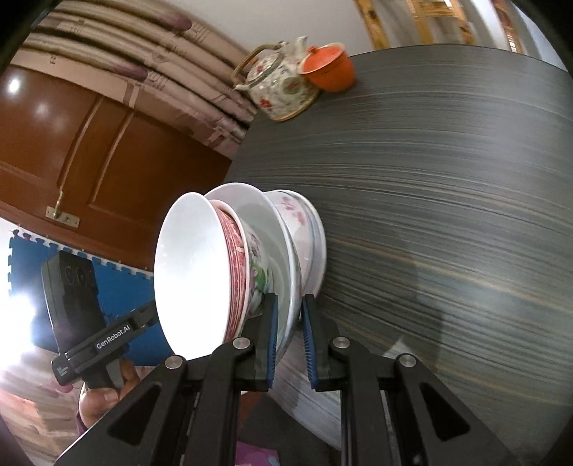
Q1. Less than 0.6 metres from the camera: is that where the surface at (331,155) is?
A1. Yes.

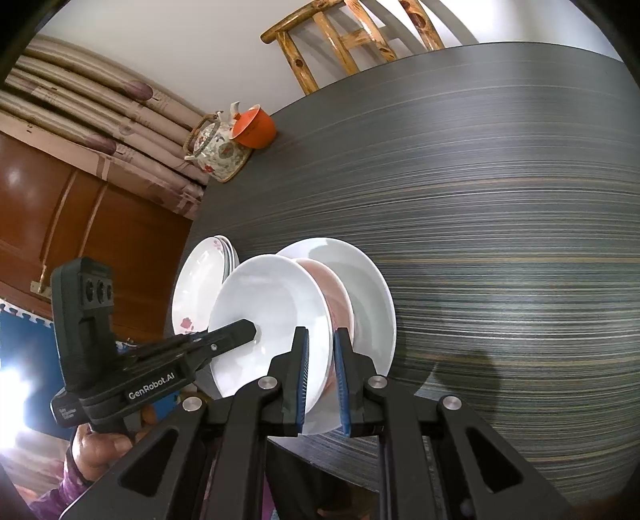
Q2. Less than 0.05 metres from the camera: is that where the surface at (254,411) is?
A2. No.

